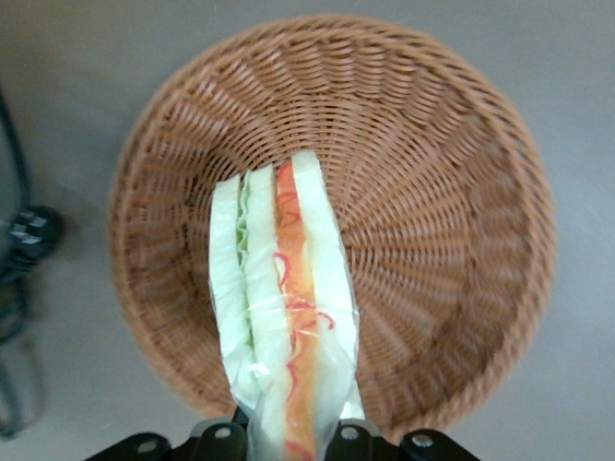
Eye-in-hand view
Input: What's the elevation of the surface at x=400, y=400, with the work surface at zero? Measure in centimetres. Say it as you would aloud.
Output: Four centimetres
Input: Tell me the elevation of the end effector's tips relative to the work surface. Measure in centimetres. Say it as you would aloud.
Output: Eighteen centimetres
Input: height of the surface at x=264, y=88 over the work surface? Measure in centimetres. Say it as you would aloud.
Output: Two centimetres
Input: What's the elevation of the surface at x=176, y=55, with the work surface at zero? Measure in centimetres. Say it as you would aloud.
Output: Zero centimetres
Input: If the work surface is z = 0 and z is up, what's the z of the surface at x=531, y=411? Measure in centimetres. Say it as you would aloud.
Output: Zero centimetres
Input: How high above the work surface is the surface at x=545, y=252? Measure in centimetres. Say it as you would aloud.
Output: Six centimetres
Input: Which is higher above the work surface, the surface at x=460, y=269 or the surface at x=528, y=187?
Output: The surface at x=528, y=187
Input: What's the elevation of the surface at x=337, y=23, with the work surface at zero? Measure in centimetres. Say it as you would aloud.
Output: Five centimetres
